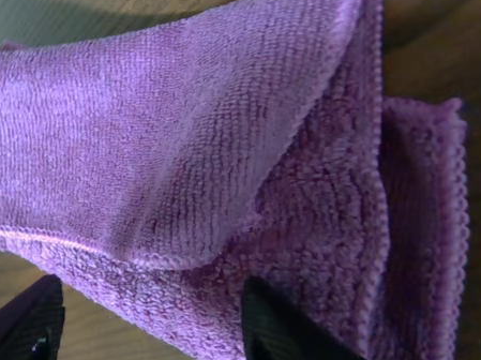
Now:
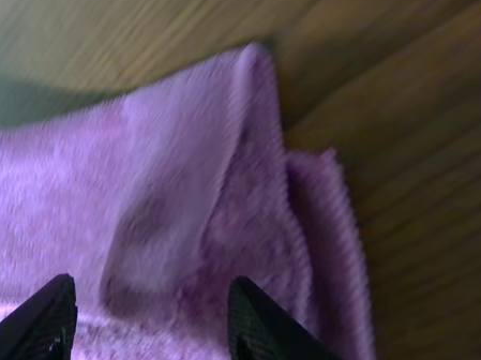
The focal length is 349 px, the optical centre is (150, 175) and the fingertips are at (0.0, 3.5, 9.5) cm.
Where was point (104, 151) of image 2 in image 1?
[155, 80]
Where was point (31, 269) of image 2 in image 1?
[65, 201]
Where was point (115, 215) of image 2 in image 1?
[162, 153]
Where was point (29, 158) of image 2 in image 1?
[70, 81]
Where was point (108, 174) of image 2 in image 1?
[158, 106]
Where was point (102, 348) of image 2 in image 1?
[138, 290]
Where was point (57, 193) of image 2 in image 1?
[98, 123]
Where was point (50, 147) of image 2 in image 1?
[95, 71]
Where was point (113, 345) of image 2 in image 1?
[149, 289]
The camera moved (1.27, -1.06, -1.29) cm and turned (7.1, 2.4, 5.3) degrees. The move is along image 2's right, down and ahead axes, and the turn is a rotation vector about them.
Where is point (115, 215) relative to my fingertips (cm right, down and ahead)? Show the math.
Same point in image 1: (162, 153)
Lens distortion: small
Without the rotation = (162, 153) rotated by (-7.1, -2.4, -5.3) degrees = (147, 196)
Shift in x = 147 - 115 = 32 px
Pixels from centre = 147 - 150 = -3 px
Depth = (focal length * move right - pixels from centre * move ahead) / shift = (349 * 1.27 - (-3) * (-1.29)) / 32 = (443.23 - 3.87) / 32 = 439.36 / 32 = 13.7 cm
Right of the camera = (x - centre x) * depth / focal length = (115 - 150) * 13.7 / 349 = -1.4 cm
Down from the camera = (y - centre y) * depth / focal length = (215 - 175) * 13.7 / 349 = 1.6 cm
From the fingertips = (right, down, depth) - fingertips = (-1.4, 1.6, 13.7) - (0.0, 3.5, 9.5) = (-1.4, -1.9, 4.2) cm
Would the fingertips close on that exact spot? no
